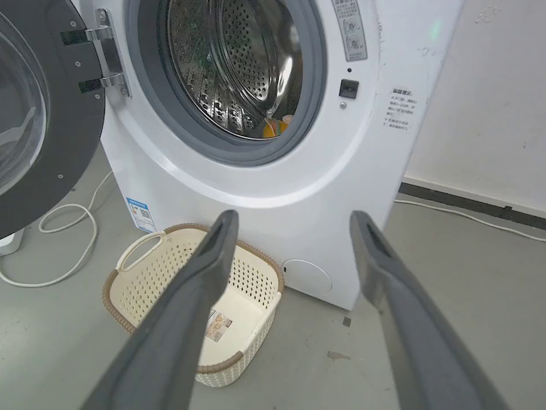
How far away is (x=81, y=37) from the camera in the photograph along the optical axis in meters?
0.439

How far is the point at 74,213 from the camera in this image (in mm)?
890

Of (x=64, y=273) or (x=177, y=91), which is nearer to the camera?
(x=177, y=91)

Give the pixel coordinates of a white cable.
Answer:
[65,223]

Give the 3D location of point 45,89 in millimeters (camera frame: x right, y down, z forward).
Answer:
(-324, -165, 396)

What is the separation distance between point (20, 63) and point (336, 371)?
701mm

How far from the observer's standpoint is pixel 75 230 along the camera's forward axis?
32.69 inches

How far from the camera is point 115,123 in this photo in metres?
0.568

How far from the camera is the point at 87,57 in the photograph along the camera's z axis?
45.2cm

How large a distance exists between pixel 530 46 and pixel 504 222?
0.515 meters

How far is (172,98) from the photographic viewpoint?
53.0cm

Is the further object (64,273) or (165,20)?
(64,273)

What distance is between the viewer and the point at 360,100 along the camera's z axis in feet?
1.163

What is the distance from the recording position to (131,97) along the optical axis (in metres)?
0.531

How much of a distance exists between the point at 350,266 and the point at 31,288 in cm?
75.2

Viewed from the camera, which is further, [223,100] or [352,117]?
[223,100]

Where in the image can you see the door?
(66, 142)

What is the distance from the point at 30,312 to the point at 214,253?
2.596 feet

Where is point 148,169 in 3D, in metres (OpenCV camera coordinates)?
(-0.267, -0.076, 0.610)
